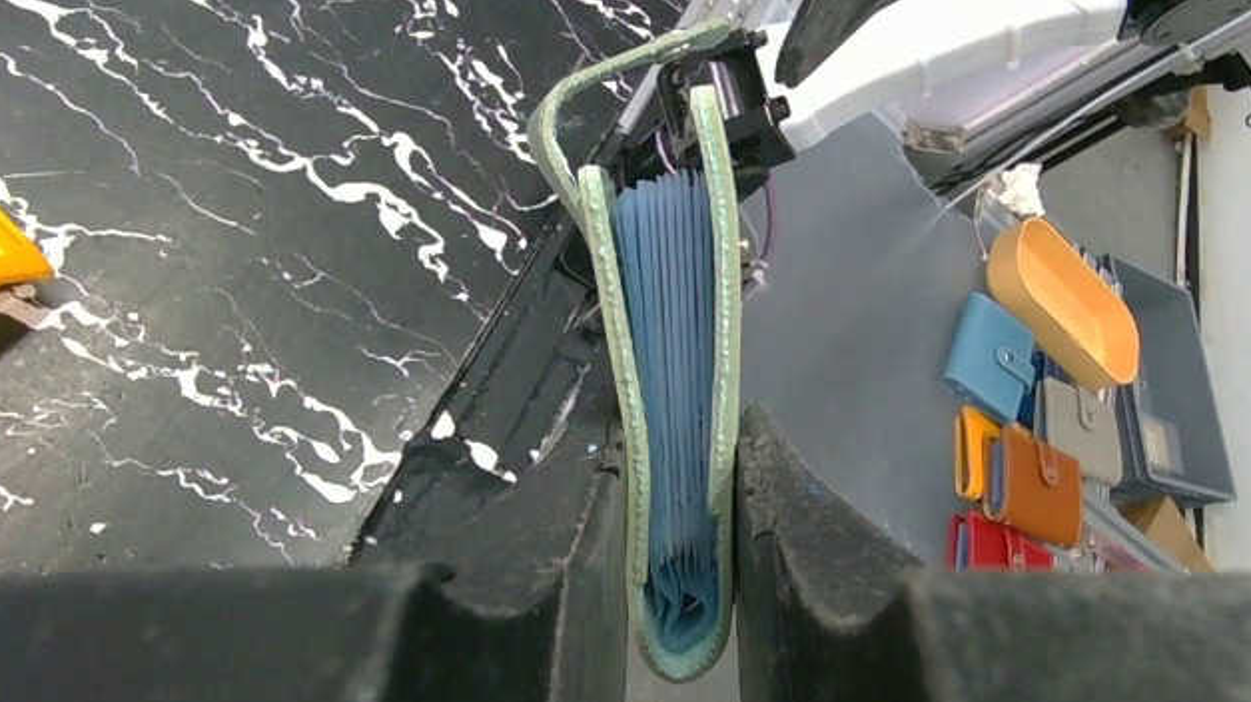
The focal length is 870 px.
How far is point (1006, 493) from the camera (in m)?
0.69
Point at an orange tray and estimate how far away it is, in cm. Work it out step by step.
Location: (1050, 290)
Endpoints: (1000, 236), (1132, 378)
Apparent span = √((1132 - 1000)² + (378 - 236)²) = 194 px
True span ≈ 19.7 cm
Distance from the camera = focal length × true span / apparent span = 870 × 19.7 / 194 = 88.3 cm
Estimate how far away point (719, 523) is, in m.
0.12
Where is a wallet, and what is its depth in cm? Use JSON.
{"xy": [1032, 495], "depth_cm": 70.3}
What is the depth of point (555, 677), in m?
0.06
